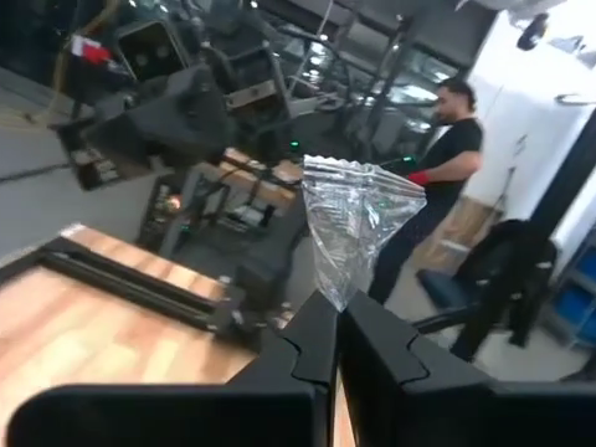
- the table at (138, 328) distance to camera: 0.63 m
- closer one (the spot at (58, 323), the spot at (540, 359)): The spot at (58, 323)
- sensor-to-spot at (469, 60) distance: 4.10 m
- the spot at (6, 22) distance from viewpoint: 4.18 m
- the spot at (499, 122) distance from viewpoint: 4.15 m
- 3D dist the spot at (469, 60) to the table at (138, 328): 4.41 m
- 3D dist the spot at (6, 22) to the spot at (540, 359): 6.13 m
